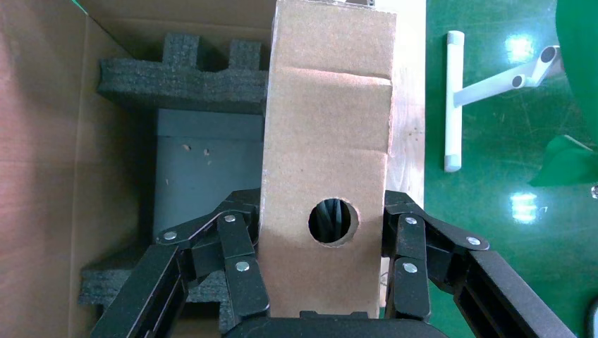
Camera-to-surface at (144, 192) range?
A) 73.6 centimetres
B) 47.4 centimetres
B

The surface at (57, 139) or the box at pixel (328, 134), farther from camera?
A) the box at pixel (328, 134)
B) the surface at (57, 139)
B

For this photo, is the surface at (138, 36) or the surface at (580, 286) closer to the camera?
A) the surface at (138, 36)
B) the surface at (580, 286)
A

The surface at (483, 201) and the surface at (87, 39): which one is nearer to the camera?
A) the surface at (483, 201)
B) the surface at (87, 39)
B

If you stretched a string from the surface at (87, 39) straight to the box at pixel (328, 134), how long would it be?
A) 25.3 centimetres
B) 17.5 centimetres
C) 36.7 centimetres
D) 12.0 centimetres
C

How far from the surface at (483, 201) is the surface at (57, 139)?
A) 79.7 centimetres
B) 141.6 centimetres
B

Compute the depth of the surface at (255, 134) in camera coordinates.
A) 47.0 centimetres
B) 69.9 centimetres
A

